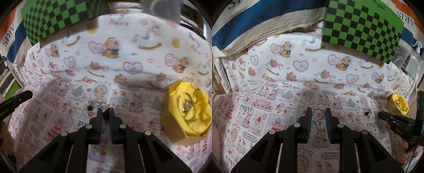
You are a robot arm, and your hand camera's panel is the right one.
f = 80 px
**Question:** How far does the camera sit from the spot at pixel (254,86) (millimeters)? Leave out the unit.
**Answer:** 218

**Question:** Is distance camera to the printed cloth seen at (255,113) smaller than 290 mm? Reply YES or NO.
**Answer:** YES.

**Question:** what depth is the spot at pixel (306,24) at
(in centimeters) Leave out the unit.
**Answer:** 15.0

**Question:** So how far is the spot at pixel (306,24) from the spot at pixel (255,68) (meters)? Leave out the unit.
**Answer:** 0.177

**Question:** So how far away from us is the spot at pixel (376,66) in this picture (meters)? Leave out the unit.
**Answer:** 0.165

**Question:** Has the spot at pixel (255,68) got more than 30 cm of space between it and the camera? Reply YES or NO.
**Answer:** NO.

